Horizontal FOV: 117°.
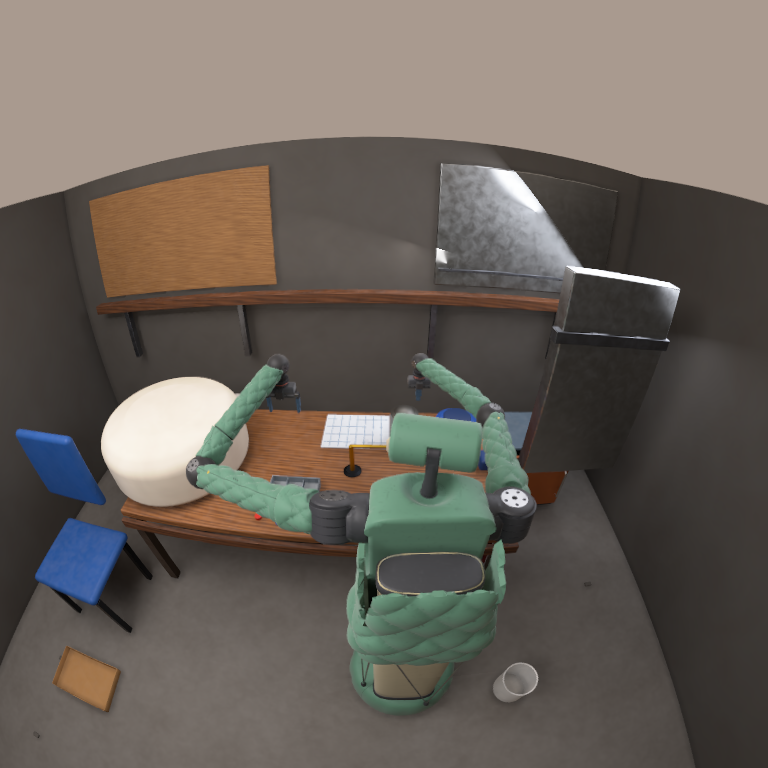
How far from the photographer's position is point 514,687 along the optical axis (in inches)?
58.09

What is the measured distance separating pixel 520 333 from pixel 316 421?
1.558 m

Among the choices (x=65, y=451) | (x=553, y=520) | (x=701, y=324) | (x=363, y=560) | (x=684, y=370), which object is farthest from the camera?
(x=553, y=520)

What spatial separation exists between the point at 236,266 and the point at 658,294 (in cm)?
247.0

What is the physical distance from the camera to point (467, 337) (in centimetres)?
260.9

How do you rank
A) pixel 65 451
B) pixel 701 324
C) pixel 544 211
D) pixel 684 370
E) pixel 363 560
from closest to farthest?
pixel 363 560 → pixel 65 451 → pixel 701 324 → pixel 684 370 → pixel 544 211

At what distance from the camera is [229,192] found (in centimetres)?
204.3

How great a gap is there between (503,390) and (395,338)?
3.145 feet

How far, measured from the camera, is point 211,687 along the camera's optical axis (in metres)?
1.418

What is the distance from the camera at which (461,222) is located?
2.162 m

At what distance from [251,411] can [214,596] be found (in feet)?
4.910

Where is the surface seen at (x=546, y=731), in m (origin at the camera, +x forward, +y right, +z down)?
(1.221, 0.844, 1.805)

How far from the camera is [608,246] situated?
218.0cm

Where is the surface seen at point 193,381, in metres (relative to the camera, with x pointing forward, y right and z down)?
(2.115, -1.175, -0.015)

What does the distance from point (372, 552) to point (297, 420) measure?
1.623 meters

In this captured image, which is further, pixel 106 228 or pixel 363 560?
pixel 106 228

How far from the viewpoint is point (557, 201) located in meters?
2.049

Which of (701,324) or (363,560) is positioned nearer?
(363,560)

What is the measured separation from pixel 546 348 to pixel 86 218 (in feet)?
12.122

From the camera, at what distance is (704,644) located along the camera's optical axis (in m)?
1.147

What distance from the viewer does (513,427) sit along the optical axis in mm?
2491

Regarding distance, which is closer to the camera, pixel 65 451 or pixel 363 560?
pixel 363 560

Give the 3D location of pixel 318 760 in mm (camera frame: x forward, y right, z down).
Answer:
(1149, -318, 1830)
